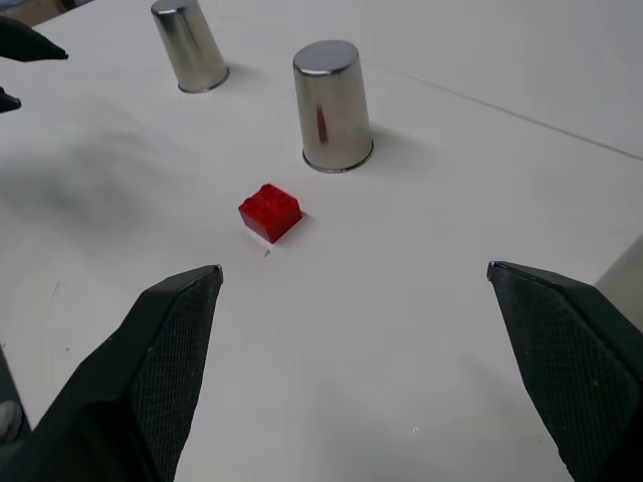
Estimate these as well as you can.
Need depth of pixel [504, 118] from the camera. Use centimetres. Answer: About 31.5cm.
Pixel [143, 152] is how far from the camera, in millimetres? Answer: About 371mm.
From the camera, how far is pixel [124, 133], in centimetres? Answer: About 39.6cm.
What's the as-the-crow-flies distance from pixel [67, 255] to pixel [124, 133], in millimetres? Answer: About 155mm.
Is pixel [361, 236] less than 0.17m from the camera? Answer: No.
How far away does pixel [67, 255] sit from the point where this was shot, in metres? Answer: About 0.299m.
